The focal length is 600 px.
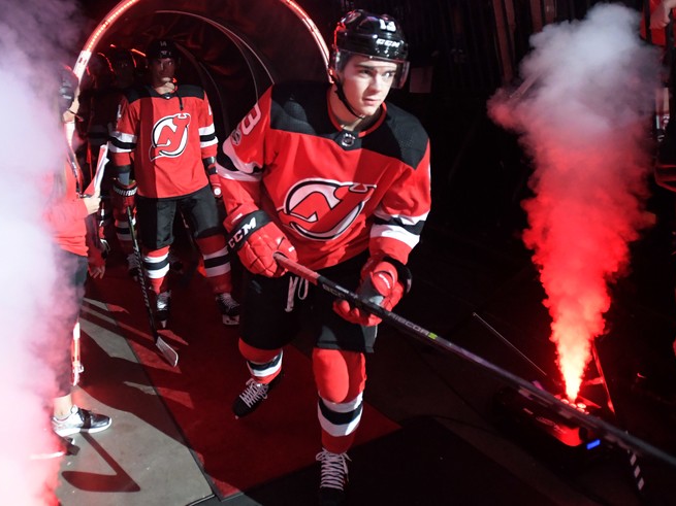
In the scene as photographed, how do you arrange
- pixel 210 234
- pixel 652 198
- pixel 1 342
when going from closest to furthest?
1. pixel 1 342
2. pixel 652 198
3. pixel 210 234

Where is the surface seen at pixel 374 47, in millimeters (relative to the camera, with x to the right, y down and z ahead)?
(145, -832, 2433)

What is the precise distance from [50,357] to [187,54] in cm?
467

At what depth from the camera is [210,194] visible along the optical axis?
4796 mm

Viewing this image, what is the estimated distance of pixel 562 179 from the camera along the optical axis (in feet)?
12.6

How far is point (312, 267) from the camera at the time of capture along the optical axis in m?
2.92

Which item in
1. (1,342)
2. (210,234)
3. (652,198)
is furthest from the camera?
(210,234)

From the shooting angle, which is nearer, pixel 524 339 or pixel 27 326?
pixel 27 326

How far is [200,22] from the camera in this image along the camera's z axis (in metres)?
5.50

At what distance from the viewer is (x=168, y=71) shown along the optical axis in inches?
172

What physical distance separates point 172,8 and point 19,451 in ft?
10.0

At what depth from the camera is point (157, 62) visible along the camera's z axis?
14.1ft

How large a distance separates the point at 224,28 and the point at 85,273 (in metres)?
3.12

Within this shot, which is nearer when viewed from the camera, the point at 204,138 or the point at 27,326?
the point at 27,326

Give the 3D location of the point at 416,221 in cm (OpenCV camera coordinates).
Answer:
(36, -15, 276)

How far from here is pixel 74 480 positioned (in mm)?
2863

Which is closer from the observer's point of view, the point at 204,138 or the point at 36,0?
the point at 36,0

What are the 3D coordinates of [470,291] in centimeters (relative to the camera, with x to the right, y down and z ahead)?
(117, 34, 539)

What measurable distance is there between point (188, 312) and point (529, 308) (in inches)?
109

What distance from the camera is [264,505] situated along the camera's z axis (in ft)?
9.18

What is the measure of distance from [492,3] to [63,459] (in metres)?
4.49

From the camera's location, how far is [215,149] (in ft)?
16.0

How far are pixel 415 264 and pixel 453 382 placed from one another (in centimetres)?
222
